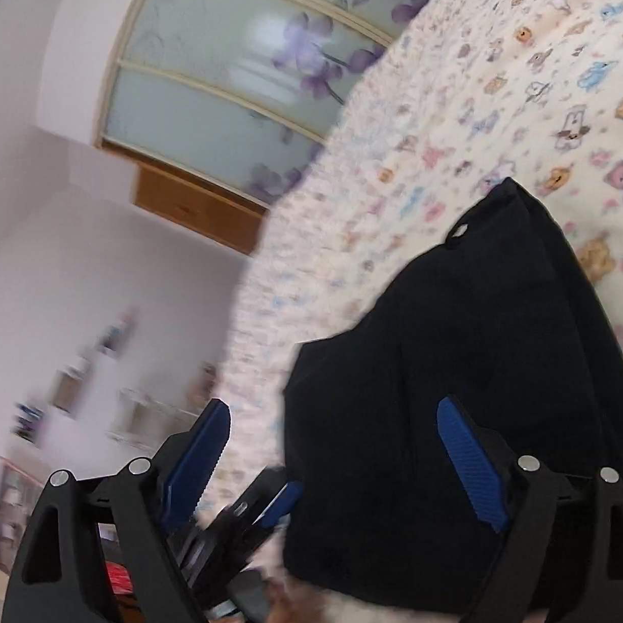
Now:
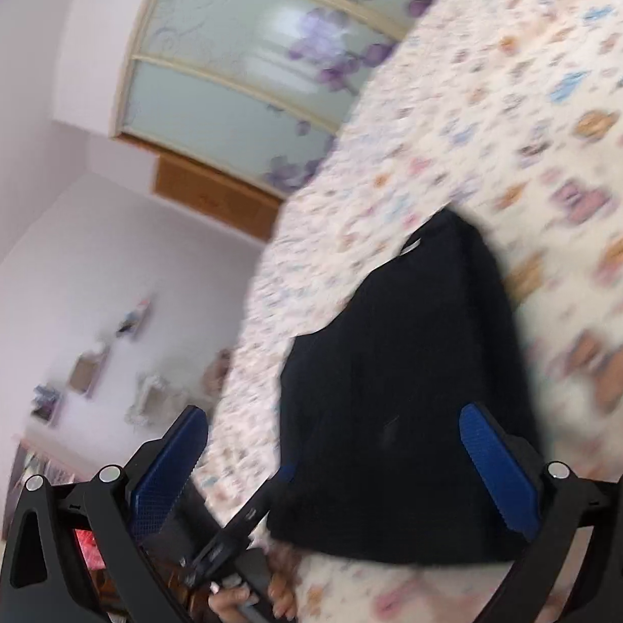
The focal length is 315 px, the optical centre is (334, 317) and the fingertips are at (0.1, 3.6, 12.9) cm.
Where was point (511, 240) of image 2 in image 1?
[565, 223]
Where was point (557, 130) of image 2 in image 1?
[597, 113]
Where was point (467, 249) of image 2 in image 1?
[538, 225]
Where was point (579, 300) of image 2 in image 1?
out of view
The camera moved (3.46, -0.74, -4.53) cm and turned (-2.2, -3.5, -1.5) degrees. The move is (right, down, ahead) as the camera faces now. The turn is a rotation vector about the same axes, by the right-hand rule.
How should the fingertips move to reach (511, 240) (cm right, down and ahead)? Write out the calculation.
Match in image 1: (565, 223)
Lens distortion: too large to triangulate
Depth by eye: about 18.0 cm
Right of the camera: about 11.7 cm
Down from the camera: about -5.1 cm
Offset = (right, down, depth) - fingertips = (11.7, -5.1, 18.0) - (0.1, 3.6, 12.9) = (11.6, -8.7, 5.1) cm
If I closed now, would that point be between the fingertips? no
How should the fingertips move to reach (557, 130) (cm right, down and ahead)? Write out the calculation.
Match in image 1: (597, 113)
Lens distortion: too large to triangulate
Depth by eye: about 15.4 cm
Right of the camera: about 16.2 cm
Down from the camera: about -13.7 cm
Offset = (right, down, depth) - fingertips = (16.2, -13.7, 15.4) - (0.1, 3.6, 12.9) = (16.1, -17.3, 2.5) cm
If I closed now, would that point be between the fingertips? no
